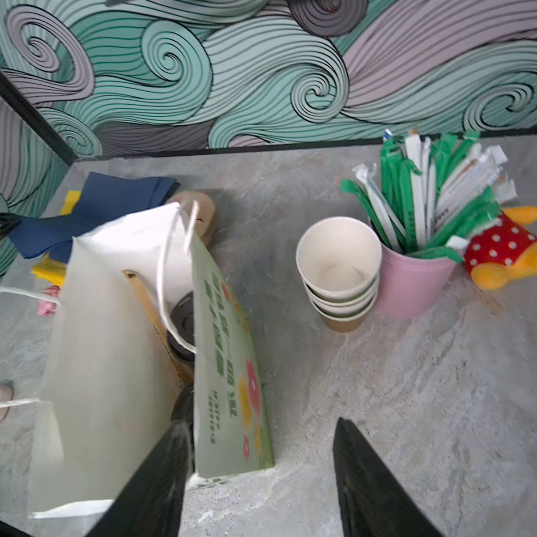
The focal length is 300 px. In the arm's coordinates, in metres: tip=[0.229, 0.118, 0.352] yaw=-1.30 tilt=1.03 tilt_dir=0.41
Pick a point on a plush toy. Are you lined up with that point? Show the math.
Plush toy: pixel (505, 251)
Where the gripper would land, going straight down: (320, 454)
Offset right in the picture ≈ 0.263 m
Offset up in the picture ≈ 0.207 m
Picture right, in the arm's axes = (cos(yaw), sin(yaw)) = (cos(-1.30), sin(-1.30)) = (0.267, -0.964)
Picture up, in the arm's axes = (-sin(yaw), cos(yaw)) = (0.964, 0.267)
Move = offset right · picture right + offset up · picture up = 0.263 · (0.267, -0.964) + 0.207 · (0.964, 0.267) = (0.270, -0.198) m
Goal = tip + move = (0.229, 0.118) + (0.270, -0.198) = (0.499, -0.080) m
Length of the move = √(0.270² + (-0.198)²) = 0.335 m
Lined up (within 0.02 m)? 0.335 ≥ 0.02, so no
